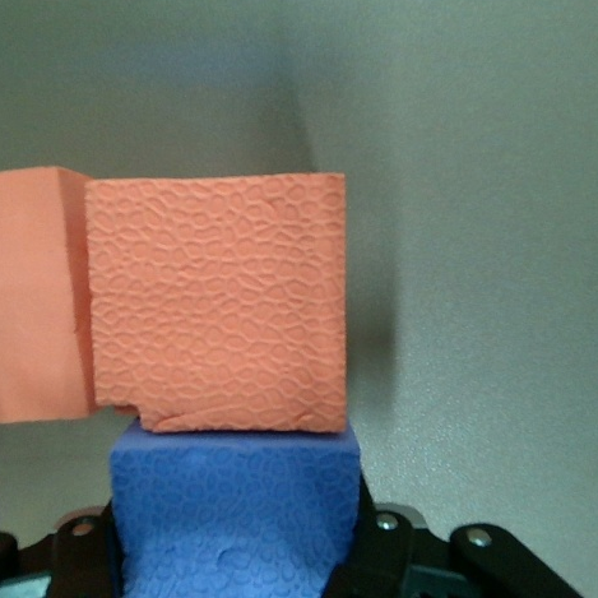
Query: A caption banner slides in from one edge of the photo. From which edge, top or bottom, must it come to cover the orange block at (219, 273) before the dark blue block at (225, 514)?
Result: top
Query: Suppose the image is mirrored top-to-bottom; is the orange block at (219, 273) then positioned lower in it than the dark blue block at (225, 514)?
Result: yes
